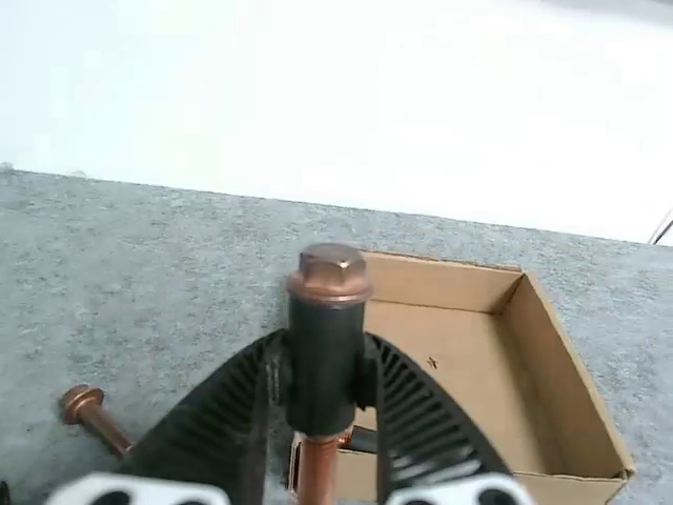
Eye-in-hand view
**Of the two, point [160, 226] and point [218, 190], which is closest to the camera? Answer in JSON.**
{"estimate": "point [160, 226]"}

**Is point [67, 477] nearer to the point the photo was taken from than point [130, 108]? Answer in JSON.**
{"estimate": true}

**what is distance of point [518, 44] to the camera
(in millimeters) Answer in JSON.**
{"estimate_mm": 406}

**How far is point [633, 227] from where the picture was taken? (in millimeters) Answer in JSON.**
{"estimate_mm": 517}

